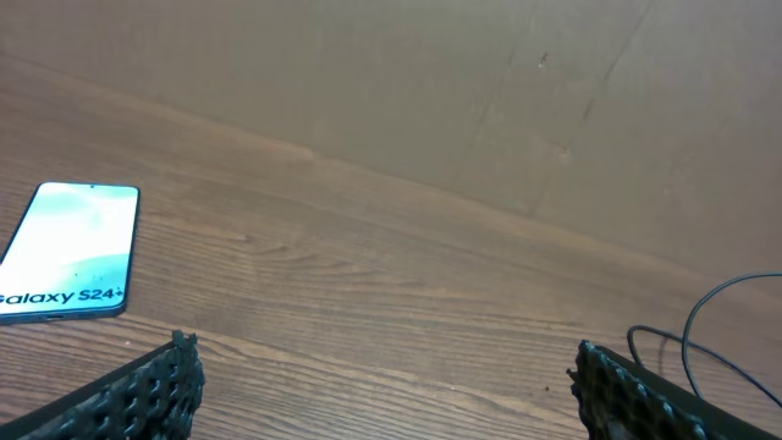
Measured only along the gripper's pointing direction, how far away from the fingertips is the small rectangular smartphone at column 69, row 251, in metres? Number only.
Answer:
0.18
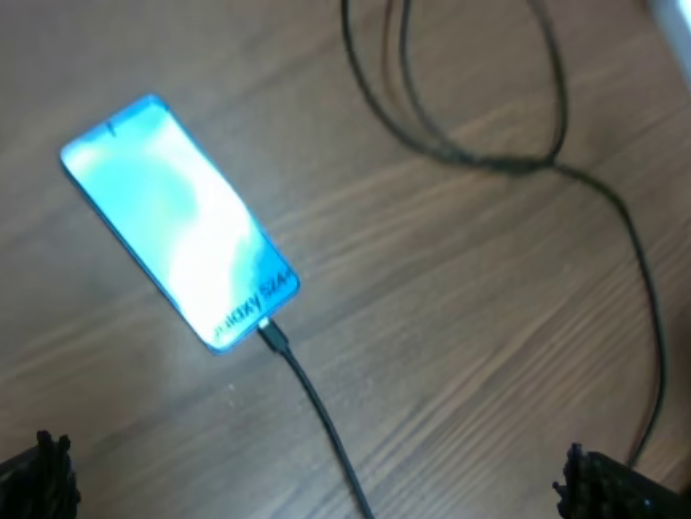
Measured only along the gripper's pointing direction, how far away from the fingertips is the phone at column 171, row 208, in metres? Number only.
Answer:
0.25
